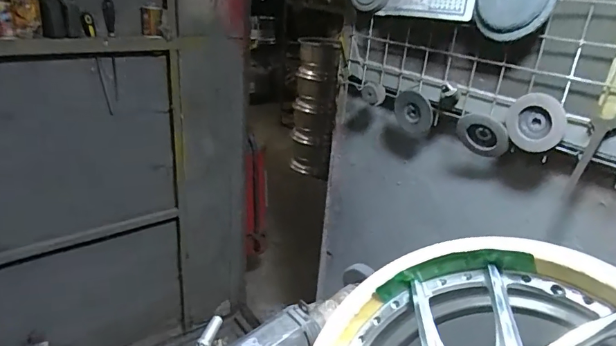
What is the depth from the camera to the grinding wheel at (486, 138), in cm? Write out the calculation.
Opposite edges: (457, 135), (508, 135)
Actual size across the view: about 9.6 cm
Apparent size = 508 - 457 = 51 px
Focal length: about 440 px
Depth = focal length * actual size / apparent size = 440 * 9.6 / 51 = 82.8 cm
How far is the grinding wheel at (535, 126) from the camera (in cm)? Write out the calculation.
Opposite edges: (505, 122), (567, 122)
Actual size across the view: about 10.4 cm
Apparent size = 567 - 505 = 62 px
Depth = focal length * actual size / apparent size = 440 * 10.4 / 62 = 73.8 cm
